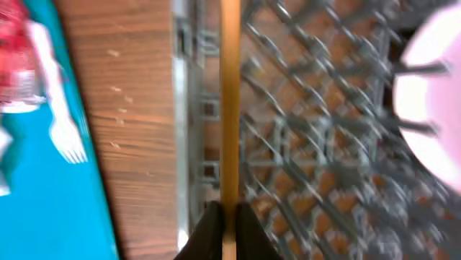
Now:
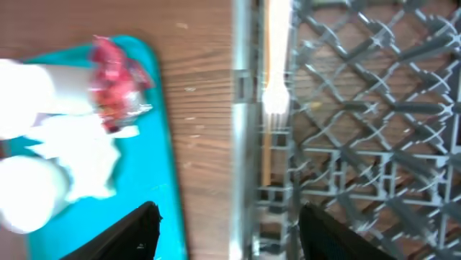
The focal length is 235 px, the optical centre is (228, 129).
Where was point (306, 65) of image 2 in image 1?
[250, 27]
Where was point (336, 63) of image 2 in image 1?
[279, 29]
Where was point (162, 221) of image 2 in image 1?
[83, 217]
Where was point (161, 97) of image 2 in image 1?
[73, 61]
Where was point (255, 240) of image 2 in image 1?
hidden
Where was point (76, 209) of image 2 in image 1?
out of view
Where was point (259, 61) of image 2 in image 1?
[198, 21]
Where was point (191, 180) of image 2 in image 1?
[120, 163]
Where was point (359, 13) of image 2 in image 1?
out of view
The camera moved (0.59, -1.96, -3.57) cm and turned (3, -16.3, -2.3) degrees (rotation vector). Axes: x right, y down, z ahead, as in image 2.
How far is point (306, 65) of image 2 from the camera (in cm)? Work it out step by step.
In image 1: (250, 27)
Lens distortion: small
Corrected for the turn = (250, 27) rotated by (-3, 16.3, 2.3) degrees = (324, 37)
Disparity in y = 37 - 65 = -28 px
Pixels from centre = 37 - 129 = -92 px
Depth = (focal length * move down - pixels from centre * move ahead) / disparity = (235 * (-1.96) - (-92) * (-3.57)) / (-28) = (-460.6 - 328.44) / (-28) = -789.04 / (-28) = 28.2 cm
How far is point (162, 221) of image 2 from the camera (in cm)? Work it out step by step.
In image 1: (83, 217)
Lens distortion: small
Corrected for the turn = (83, 217) rotated by (-3, 16.3, 2.3) degrees = (158, 216)
Disparity in y = 216 - 221 = -5 px, too small to triangulate
Depth by eye: about 35.4 cm
